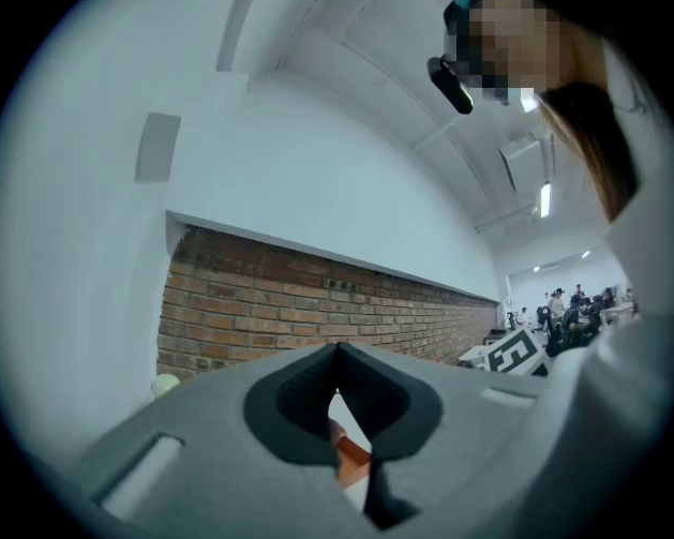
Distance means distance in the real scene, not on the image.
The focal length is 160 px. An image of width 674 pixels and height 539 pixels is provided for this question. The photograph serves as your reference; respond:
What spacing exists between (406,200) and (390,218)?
0.361m

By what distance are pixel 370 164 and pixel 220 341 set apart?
4.460 ft

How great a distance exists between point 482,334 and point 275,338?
3293mm

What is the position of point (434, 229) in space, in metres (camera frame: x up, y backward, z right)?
(0.373, -1.372, 0.921)

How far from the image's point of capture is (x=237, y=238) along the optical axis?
0.632 metres

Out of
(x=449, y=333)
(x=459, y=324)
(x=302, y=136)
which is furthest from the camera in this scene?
(x=459, y=324)

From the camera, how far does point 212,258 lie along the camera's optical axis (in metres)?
0.564

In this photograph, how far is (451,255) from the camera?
58.62 inches

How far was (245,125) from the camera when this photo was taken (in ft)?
1.906

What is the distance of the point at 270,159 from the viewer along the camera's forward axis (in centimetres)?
62.7

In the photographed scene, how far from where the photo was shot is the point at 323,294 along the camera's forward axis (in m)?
0.794

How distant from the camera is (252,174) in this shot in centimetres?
57.0

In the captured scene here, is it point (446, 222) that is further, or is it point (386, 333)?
point (446, 222)

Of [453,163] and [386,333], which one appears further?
[453,163]

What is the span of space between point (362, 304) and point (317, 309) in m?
0.279

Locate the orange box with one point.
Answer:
(350,452)

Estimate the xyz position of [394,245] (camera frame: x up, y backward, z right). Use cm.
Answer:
(14.4, -95.3, 35.4)

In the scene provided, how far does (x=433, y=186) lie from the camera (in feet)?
5.648
